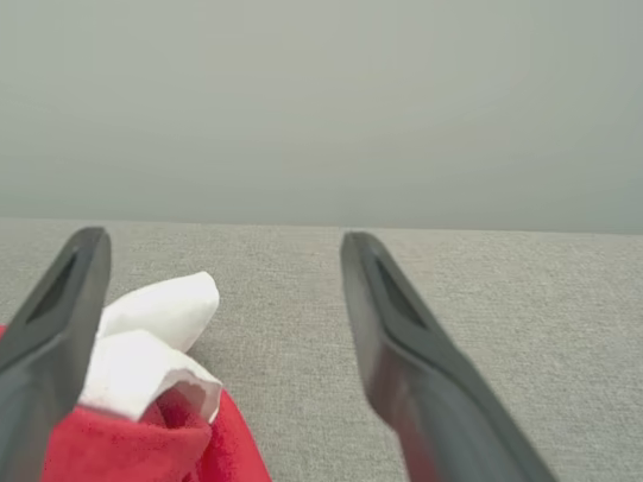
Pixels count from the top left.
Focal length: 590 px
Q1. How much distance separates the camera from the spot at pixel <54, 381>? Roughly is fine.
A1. Around 8 centimeters

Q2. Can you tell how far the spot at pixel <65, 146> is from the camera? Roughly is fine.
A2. Around 64 centimeters

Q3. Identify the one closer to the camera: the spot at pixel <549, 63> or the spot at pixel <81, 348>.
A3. The spot at pixel <81, 348>

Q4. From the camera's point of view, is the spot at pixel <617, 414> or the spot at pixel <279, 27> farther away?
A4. The spot at pixel <279, 27>

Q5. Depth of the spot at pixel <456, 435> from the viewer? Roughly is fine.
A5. Around 7 centimeters

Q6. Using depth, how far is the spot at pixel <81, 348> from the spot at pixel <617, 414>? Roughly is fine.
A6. Around 29 centimeters

